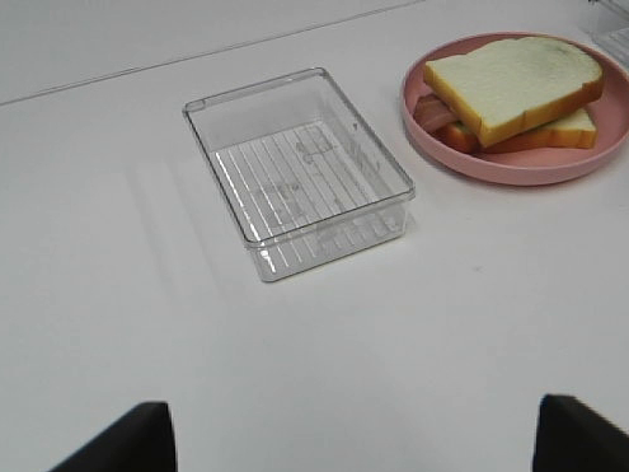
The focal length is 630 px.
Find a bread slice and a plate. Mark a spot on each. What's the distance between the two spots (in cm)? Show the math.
Bread slice: at (511, 85), depth ≈ 54.0 cm
Plate: at (539, 166), depth ≈ 54.1 cm
Difference across the image ≈ 7.2 cm
Depth difference = 54.1 - 54.0 = 0.1 cm
Straight-line distance = √(difference across the image² + depth difference²) = √(7.2² + 0.1²) = 7.2 cm
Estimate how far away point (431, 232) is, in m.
0.503
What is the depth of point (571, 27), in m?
0.697
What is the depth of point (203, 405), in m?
0.407
